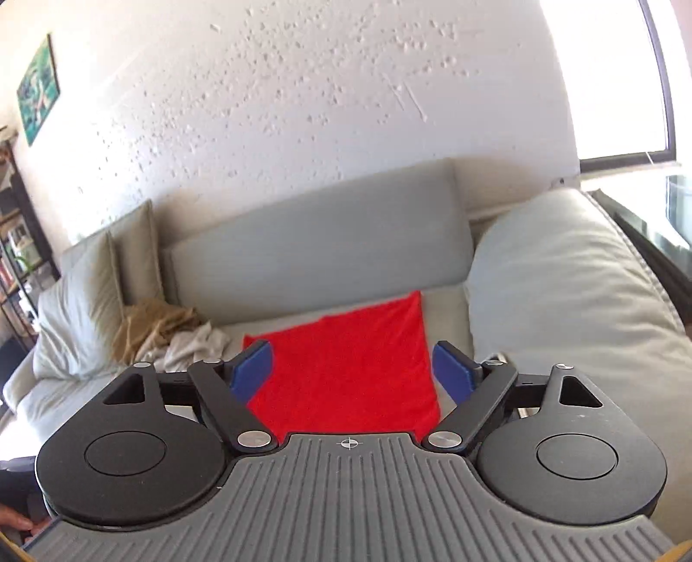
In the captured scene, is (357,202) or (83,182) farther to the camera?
(83,182)

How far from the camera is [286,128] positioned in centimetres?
76.6

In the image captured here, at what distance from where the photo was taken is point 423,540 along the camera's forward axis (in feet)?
0.11

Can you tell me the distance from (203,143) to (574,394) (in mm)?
1006

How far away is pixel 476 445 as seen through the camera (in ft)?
0.20

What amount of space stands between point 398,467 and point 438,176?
0.68 meters

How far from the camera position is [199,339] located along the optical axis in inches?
28.49

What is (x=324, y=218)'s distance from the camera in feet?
2.44

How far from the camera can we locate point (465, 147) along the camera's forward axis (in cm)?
70.1

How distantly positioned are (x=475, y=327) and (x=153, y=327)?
34.66 inches

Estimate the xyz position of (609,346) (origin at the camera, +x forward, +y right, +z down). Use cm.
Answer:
(29.7, 31.3, 8.7)

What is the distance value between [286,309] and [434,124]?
58.7cm

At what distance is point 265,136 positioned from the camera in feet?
2.58

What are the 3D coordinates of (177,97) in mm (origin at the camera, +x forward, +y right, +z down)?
(753, -528, -534)

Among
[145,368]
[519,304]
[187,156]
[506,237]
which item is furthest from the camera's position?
[187,156]

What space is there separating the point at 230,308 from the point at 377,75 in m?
0.73

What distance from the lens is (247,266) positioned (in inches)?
33.01

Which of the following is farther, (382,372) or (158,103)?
(158,103)

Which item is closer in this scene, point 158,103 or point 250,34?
point 250,34

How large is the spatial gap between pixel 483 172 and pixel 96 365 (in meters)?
1.33

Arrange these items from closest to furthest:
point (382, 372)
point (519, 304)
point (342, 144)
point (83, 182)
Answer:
point (519, 304)
point (382, 372)
point (342, 144)
point (83, 182)

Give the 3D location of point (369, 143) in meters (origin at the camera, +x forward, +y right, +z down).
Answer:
(0.749, 0.038, -0.323)

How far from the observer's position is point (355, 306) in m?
0.73
